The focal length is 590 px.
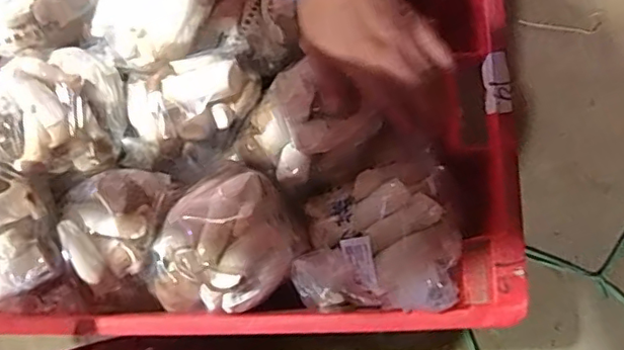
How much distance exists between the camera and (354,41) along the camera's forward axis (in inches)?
18.27

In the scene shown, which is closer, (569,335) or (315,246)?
(315,246)

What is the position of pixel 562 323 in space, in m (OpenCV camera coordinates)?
(0.337, 0.200, 0.790)

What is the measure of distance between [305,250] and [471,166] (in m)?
0.178

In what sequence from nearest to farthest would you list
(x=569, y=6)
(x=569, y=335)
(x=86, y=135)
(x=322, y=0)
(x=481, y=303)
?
(x=322, y=0)
(x=481, y=303)
(x=86, y=135)
(x=569, y=335)
(x=569, y=6)

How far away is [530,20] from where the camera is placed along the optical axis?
0.918 metres

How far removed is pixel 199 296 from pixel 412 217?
0.208 meters

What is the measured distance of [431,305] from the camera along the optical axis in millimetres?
502

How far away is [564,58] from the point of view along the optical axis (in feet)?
2.947

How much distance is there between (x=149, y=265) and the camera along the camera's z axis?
54.8cm

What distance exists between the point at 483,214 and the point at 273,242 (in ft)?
0.653

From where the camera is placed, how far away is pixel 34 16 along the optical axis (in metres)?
0.589

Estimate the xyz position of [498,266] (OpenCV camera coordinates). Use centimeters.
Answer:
(16.4, 8.0, 51.4)

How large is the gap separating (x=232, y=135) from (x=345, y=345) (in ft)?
1.169

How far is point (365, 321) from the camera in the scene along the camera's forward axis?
0.507 metres

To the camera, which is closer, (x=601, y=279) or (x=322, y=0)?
(x=322, y=0)

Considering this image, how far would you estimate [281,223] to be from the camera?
21.65 inches

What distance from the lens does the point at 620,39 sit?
34.96 inches

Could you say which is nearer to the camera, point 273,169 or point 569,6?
point 273,169

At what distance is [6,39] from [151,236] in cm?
25.0

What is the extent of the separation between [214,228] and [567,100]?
0.616m

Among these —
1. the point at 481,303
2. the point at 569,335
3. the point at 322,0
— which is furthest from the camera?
the point at 569,335

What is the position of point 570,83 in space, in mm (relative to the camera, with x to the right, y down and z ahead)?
(393, -139, 892)
